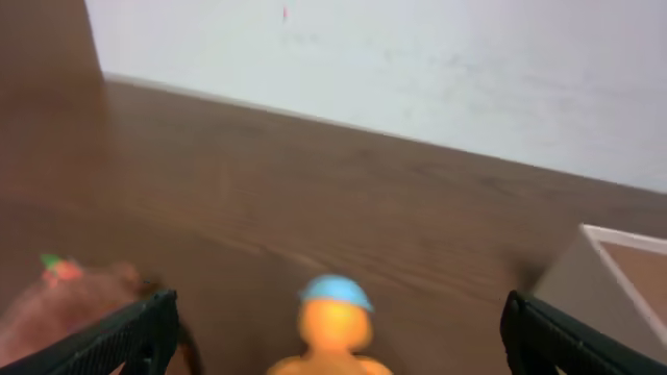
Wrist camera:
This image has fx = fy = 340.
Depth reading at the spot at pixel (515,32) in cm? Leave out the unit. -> 48.3
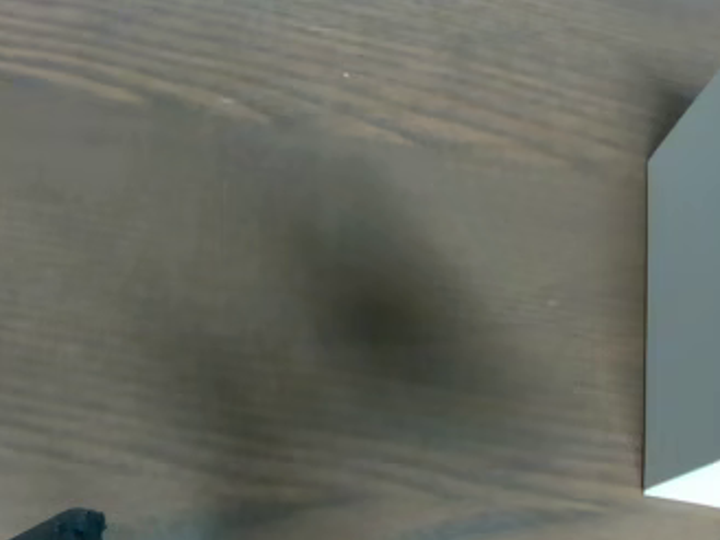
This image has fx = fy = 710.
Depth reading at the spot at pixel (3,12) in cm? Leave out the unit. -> 38.8
